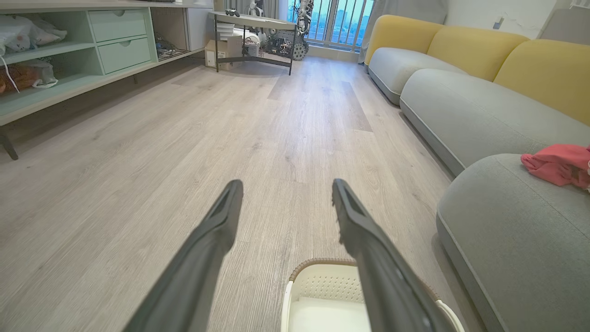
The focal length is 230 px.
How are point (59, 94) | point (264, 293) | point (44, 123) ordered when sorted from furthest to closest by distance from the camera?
point (44, 123) > point (59, 94) > point (264, 293)

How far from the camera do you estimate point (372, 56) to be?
104.43 inches

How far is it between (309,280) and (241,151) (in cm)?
70.2

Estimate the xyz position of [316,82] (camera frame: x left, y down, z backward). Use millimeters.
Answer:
(-230, -754, -2227)

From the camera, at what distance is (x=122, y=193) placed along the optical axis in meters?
0.754

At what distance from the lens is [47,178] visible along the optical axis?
2.519ft

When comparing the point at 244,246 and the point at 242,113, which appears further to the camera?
the point at 242,113

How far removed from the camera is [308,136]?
4.099 ft

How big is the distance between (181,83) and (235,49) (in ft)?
2.476

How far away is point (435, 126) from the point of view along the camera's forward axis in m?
1.204

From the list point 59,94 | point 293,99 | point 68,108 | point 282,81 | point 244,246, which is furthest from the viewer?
point 282,81

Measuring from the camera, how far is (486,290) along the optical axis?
0.471 m

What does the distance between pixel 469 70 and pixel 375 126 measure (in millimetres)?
1063

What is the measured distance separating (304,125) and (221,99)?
62.6cm

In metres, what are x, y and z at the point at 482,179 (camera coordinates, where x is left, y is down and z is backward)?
(-0.477, 0.052, -0.550)

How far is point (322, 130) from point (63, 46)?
1.305 m

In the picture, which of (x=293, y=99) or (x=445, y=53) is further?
(x=445, y=53)

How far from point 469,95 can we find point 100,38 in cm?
182.4

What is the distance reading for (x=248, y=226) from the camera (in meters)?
0.704

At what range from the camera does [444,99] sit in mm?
1180

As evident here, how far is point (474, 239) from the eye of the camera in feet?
1.742

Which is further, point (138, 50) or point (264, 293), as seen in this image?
point (138, 50)

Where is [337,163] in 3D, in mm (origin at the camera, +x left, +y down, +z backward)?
(-207, 25, -1060)
